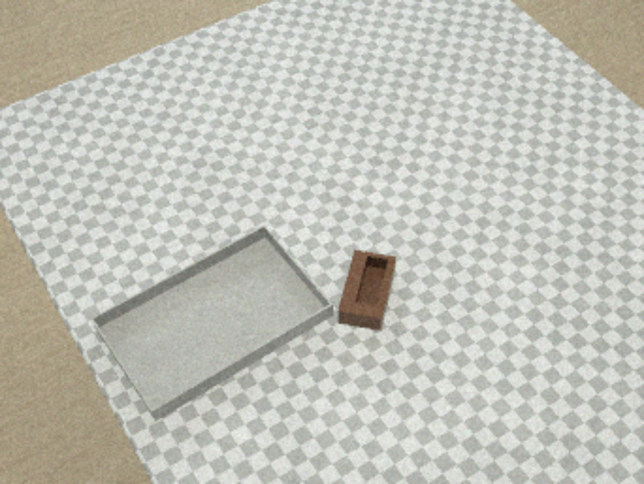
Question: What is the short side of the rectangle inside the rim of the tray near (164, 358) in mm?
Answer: 123

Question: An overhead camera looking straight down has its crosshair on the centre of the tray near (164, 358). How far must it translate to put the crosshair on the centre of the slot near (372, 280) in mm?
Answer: 163

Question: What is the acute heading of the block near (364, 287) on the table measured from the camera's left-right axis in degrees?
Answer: 76

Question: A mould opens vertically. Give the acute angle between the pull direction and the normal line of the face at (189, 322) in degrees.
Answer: 0

